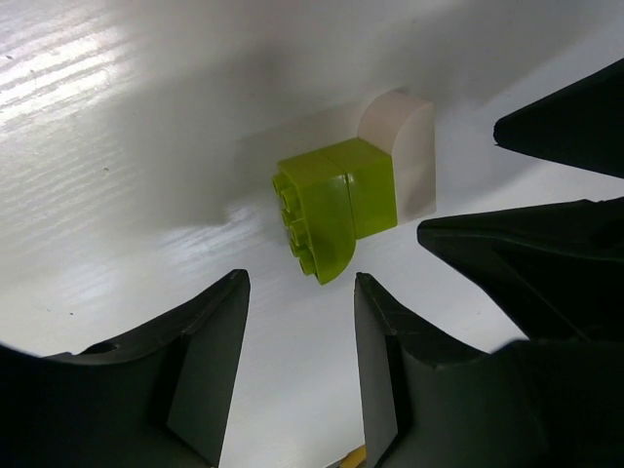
Check whether the width of the yellow-green lego seen at (334, 189) is under 7 centimetres.
[1] Yes
[2] No
1
Looking at this photo, what's the depth of the small yellow-green plastic brick seen at (367, 166)?
[1] 6.9 centimetres
[2] 14.5 centimetres
2
What's the depth of the yellow-green lego seen at (334, 189) in this frame?
[1] 21.0 centimetres
[2] 14.5 centimetres
2
Estimate the real-world distance between the yellow-green lego seen at (334, 189) and the small yellow-green plastic brick seen at (367, 166).
[1] 3.0 centimetres
[2] 1.5 centimetres
2
